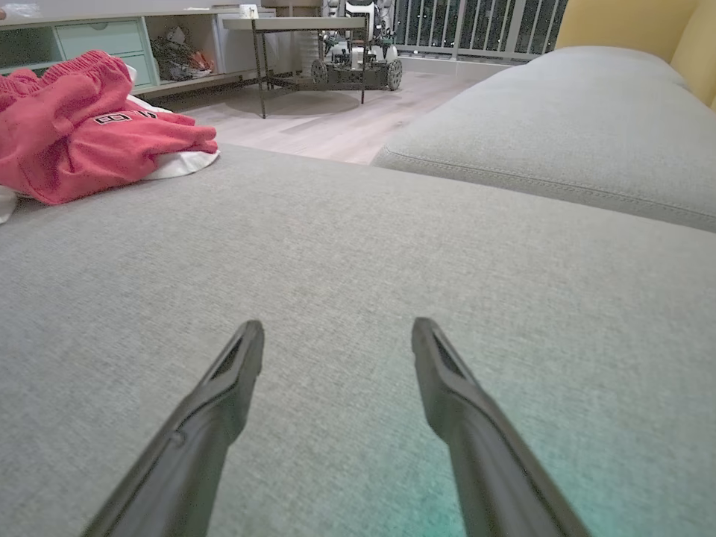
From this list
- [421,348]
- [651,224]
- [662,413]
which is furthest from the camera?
[651,224]

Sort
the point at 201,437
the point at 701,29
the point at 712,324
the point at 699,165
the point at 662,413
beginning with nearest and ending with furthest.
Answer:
1. the point at 201,437
2. the point at 662,413
3. the point at 712,324
4. the point at 699,165
5. the point at 701,29

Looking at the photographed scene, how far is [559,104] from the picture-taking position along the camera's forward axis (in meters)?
0.66

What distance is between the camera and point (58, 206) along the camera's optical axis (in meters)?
0.27

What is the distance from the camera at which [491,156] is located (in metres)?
0.50

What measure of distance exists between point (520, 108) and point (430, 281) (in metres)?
0.57

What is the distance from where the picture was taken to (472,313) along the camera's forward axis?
6.58 inches

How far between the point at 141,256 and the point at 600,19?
288.8 centimetres

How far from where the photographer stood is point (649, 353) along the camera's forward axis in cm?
15.0

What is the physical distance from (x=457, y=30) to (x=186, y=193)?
4131mm

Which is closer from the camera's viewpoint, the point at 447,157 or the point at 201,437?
the point at 201,437

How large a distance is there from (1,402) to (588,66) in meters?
1.46

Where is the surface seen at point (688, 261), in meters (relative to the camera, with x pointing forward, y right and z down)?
(0.219, 0.189, -0.004)

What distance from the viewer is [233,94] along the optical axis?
9.010ft

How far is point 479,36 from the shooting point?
358.5cm

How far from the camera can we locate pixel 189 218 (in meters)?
0.24

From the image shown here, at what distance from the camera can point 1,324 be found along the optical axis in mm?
159

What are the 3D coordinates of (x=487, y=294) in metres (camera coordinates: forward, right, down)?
(0.179, 0.061, 0.013)

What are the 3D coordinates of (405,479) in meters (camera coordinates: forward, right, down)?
(0.107, 0.014, 0.063)

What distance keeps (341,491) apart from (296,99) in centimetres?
279.7

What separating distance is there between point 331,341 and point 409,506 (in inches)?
2.67

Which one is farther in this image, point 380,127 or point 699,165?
point 380,127

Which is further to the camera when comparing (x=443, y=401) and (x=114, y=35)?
(x=114, y=35)
